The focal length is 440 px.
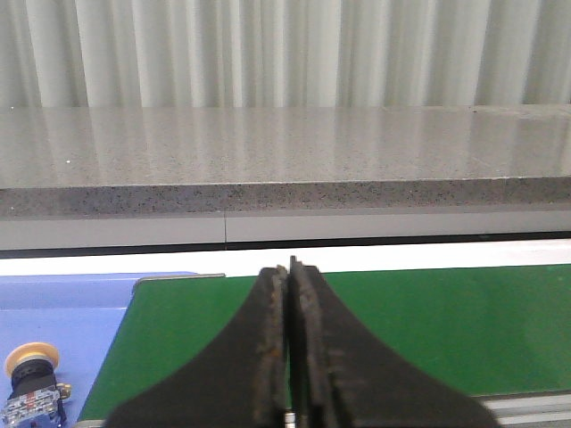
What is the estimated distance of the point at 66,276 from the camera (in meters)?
0.459

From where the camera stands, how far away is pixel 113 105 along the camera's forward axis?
107.2 cm

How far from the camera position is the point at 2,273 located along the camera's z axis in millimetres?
526

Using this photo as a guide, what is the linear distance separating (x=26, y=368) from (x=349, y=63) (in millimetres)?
894

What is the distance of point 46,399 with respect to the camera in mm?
311

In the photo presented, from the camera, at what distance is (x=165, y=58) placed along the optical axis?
1.037 meters

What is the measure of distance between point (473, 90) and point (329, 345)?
1.086 metres

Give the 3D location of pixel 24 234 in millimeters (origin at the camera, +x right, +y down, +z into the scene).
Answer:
(-330, 51, 557)

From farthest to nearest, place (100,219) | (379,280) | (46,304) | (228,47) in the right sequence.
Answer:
1. (228,47)
2. (100,219)
3. (46,304)
4. (379,280)

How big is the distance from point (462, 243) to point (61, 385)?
1.560 feet

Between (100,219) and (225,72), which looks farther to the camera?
(225,72)

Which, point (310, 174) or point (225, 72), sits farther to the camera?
point (225, 72)

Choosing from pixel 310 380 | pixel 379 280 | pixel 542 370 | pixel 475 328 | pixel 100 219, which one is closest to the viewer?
pixel 310 380

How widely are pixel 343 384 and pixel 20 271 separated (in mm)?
575

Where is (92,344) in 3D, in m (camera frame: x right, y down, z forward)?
(-0.177, 0.138, 0.404)

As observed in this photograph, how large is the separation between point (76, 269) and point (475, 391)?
456 millimetres

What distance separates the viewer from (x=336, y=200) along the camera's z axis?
569mm

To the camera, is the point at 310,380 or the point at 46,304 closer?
the point at 310,380

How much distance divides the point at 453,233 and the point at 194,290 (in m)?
0.400

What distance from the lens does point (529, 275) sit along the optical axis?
391 mm

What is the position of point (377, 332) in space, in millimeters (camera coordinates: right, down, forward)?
(67, 101, 321)

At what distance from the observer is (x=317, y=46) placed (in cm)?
101.0

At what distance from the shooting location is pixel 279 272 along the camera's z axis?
4.67 inches
